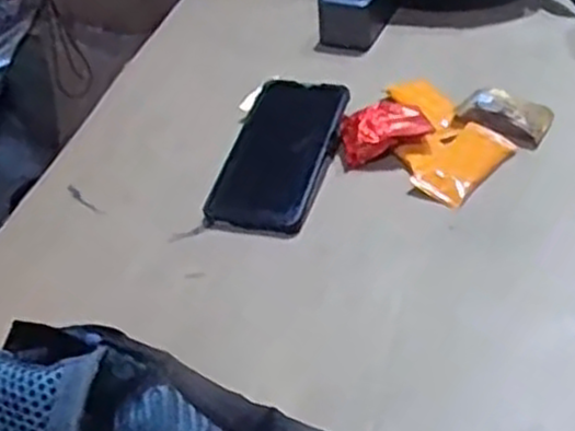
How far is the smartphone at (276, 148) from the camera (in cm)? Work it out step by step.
Edges: (311, 84), (246, 232)
True size across the view ≈ 13.2 cm
Apparent size = sqrt((311 - 246)^2 + (232 - 84)^2) = 162 px
Focal length ≈ 810 px
Depth = focal length * true size / apparent size = 810 * 13.2 / 162 = 66.0 cm
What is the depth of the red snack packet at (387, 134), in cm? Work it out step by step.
Edges: (340, 155), (423, 114)
True size across the view ≈ 7.8 cm
Apparent size = sqrt((423 - 340)^2 + (155 - 114)^2) = 93 px
Depth = focal length * true size / apparent size = 810 * 7.8 / 93 = 67.9 cm
